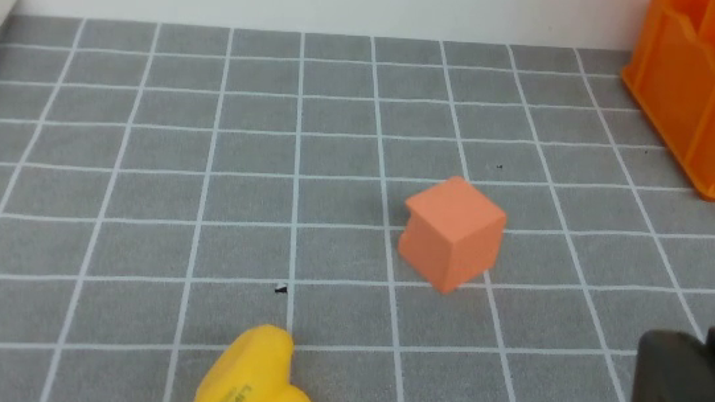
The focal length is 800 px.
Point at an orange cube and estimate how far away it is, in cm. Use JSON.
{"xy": [450, 241], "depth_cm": 37.2}
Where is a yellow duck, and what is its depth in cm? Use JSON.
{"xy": [247, 397], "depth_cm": 30.2}
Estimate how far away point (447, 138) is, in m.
0.497
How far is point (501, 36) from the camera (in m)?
0.588
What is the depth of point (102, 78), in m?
0.512
